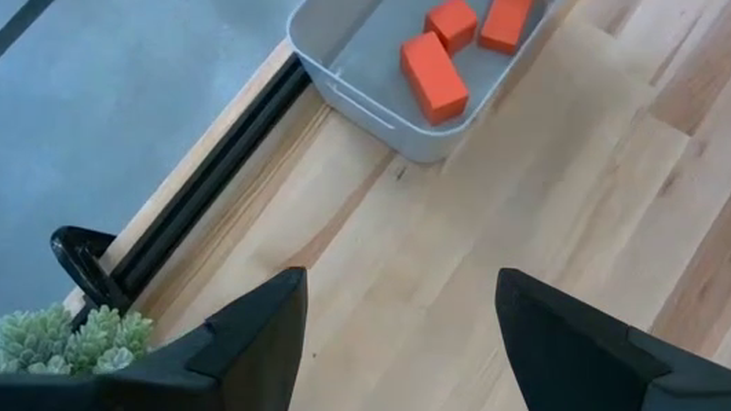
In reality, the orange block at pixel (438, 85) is 3.4 centimetres wide.
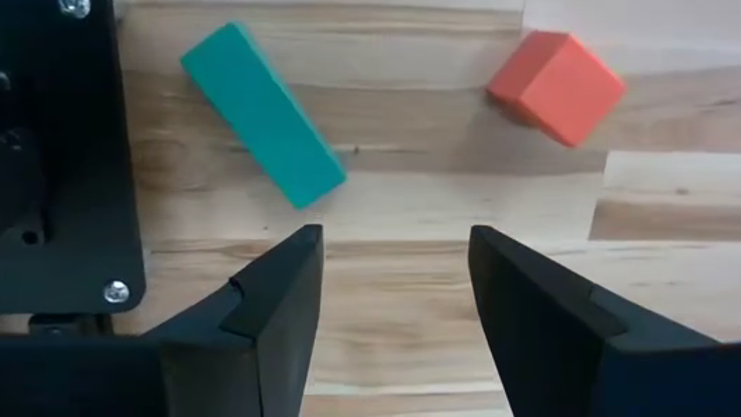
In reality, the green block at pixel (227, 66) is 2.6 centimetres wide.
